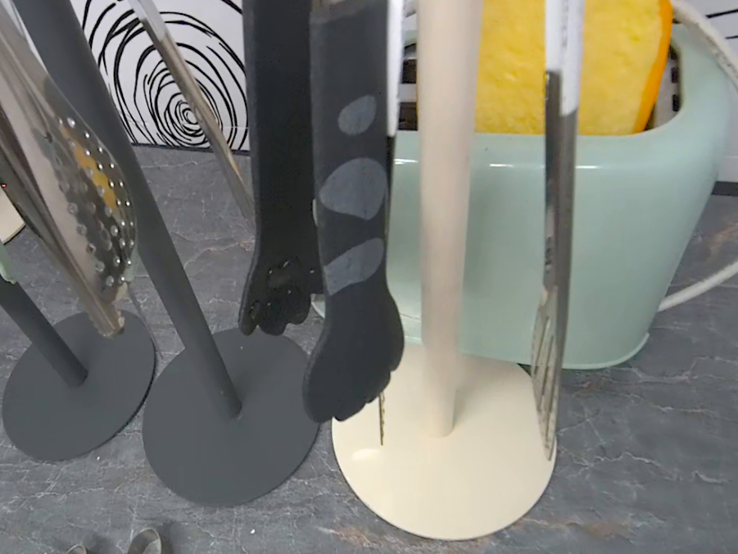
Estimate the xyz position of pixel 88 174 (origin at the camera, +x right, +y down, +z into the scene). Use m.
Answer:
(-0.085, -0.029, 0.154)

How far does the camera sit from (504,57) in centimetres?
30.3

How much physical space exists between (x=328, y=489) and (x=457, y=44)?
0.884 feet

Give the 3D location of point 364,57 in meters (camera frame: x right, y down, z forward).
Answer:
(-0.003, -0.045, 0.131)

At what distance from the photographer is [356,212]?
15.0cm

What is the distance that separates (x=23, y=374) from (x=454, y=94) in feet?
1.396

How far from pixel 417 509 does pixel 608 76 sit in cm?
24.0

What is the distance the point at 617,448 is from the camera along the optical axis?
37.3 centimetres

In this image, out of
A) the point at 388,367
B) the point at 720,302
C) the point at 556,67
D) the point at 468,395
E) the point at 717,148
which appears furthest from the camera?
the point at 720,302

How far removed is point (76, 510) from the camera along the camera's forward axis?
0.353 metres

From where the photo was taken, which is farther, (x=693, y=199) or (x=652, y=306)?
(x=652, y=306)

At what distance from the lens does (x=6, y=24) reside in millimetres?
132

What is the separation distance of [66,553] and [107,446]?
3.06 inches

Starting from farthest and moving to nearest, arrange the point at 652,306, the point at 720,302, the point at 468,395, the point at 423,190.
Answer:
1. the point at 720,302
2. the point at 468,395
3. the point at 652,306
4. the point at 423,190

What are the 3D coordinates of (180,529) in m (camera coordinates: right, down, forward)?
(-0.128, 0.160, 0.344)

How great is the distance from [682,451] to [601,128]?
18.9cm

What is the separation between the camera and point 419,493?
1.160ft

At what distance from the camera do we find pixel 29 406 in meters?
0.408

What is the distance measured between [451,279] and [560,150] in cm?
11.2

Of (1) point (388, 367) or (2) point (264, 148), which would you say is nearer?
(2) point (264, 148)

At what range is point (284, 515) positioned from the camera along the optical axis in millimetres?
350

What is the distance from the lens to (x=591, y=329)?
0.361 meters
